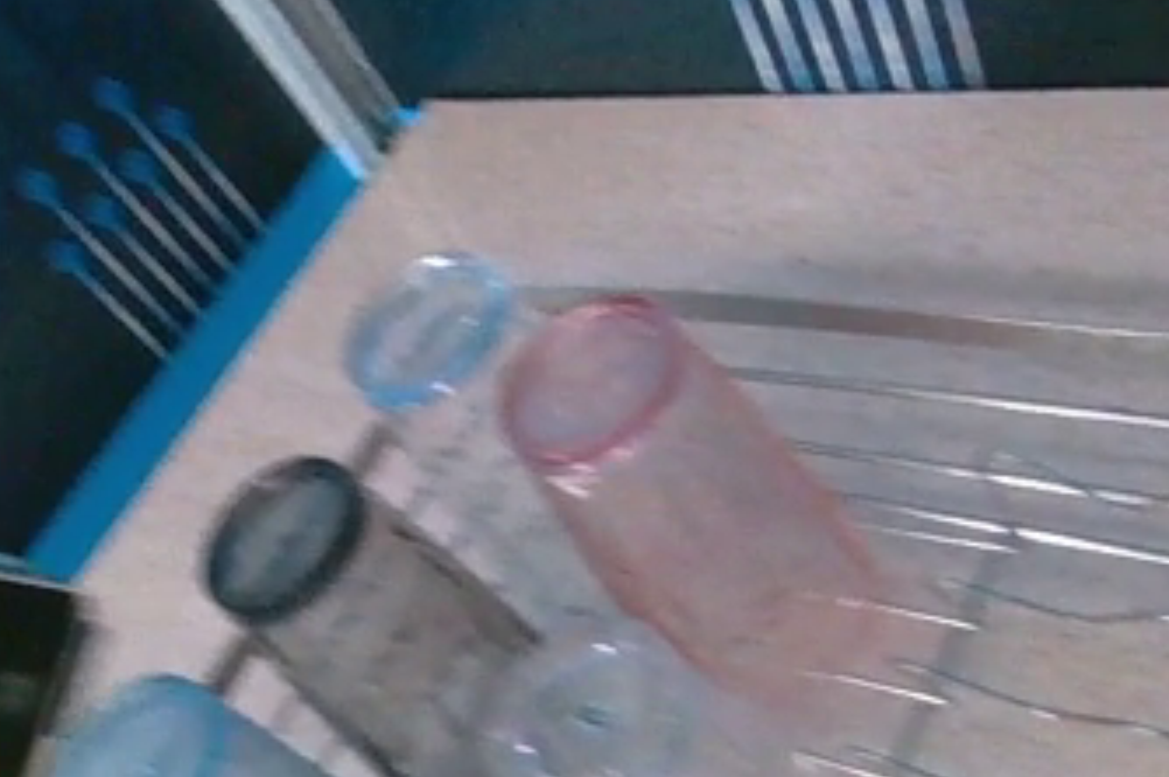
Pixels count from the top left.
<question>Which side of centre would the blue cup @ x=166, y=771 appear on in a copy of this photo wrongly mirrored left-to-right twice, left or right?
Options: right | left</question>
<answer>left</answer>
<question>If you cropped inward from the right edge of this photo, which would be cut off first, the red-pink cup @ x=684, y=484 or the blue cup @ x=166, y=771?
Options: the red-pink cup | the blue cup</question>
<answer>the red-pink cup</answer>
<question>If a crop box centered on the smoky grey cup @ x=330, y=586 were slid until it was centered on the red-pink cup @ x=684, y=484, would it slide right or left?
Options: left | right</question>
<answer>right</answer>
